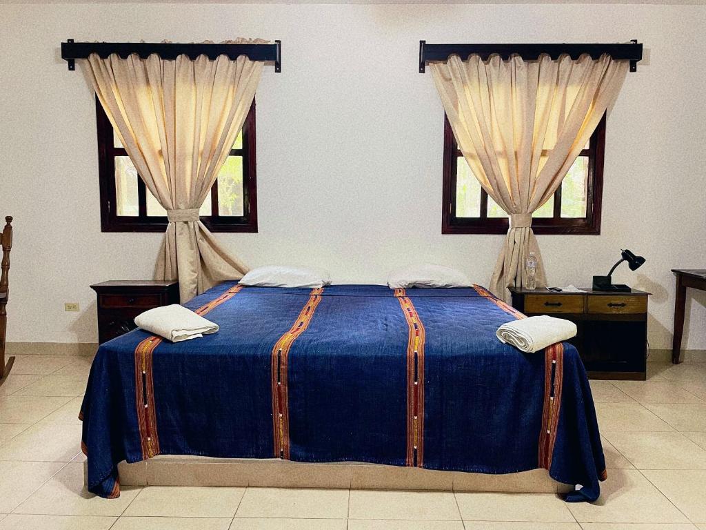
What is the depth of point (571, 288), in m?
4.045
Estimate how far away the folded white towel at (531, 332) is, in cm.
229.8
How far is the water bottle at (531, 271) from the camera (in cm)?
412.1
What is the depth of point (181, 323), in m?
2.475
